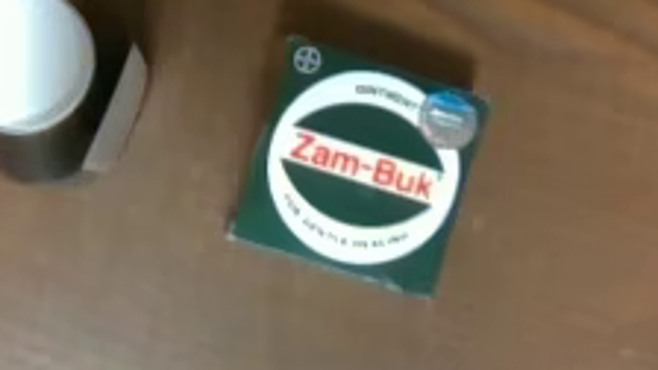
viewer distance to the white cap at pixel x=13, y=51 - 19 cm
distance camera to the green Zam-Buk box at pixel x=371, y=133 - 28 cm
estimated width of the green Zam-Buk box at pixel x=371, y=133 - 6 cm
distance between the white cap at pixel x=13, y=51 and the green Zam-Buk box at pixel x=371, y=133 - 12 cm
